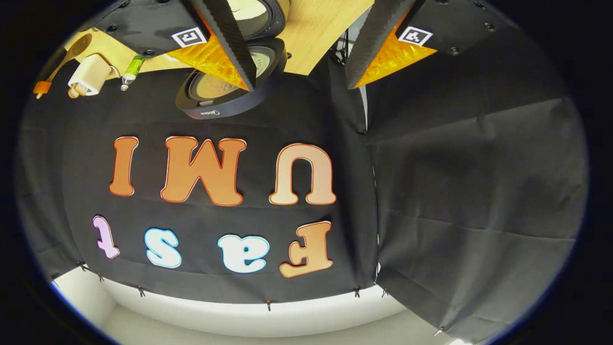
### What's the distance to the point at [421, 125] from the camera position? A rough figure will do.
around 65 centimeters

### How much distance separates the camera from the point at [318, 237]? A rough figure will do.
around 93 centimeters

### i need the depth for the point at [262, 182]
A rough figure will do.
around 84 centimeters

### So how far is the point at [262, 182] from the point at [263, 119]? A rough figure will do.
around 33 centimeters

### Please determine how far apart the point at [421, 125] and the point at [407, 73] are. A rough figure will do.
around 28 centimeters

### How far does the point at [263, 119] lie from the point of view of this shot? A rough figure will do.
around 85 centimeters

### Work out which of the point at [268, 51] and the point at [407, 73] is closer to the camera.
the point at [268, 51]

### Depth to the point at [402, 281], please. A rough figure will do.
around 78 centimeters

